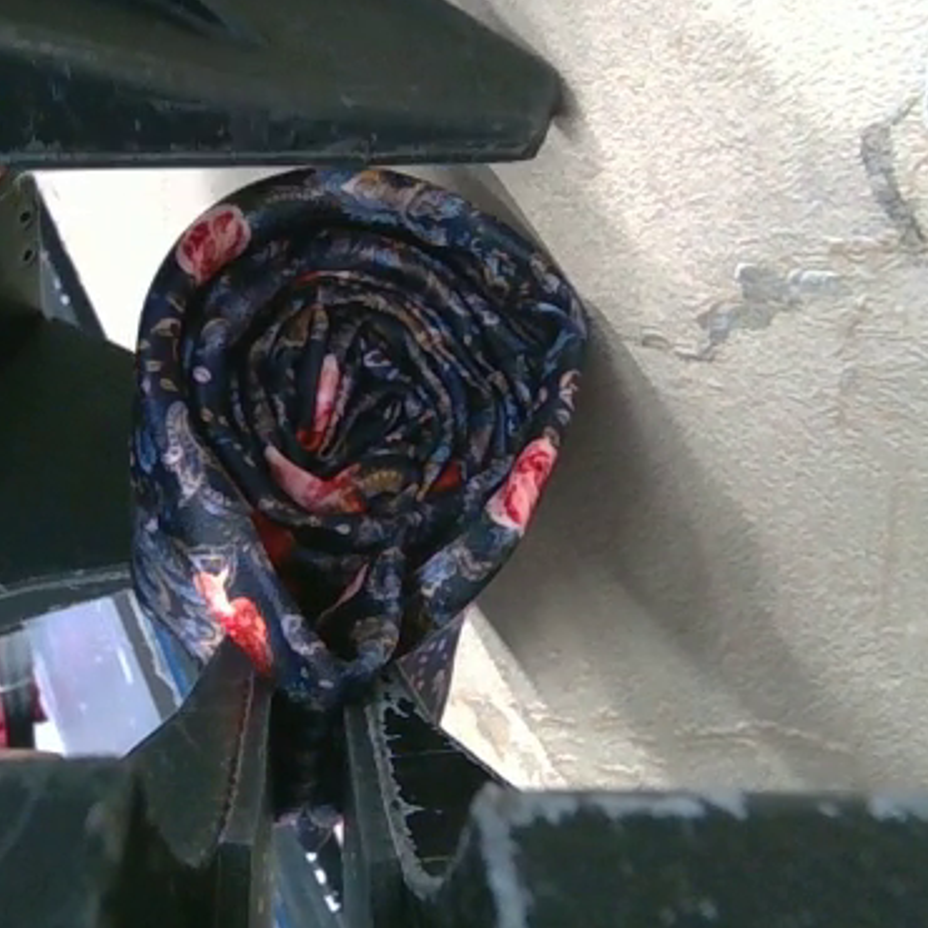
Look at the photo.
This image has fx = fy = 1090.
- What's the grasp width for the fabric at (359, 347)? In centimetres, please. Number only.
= 5.2
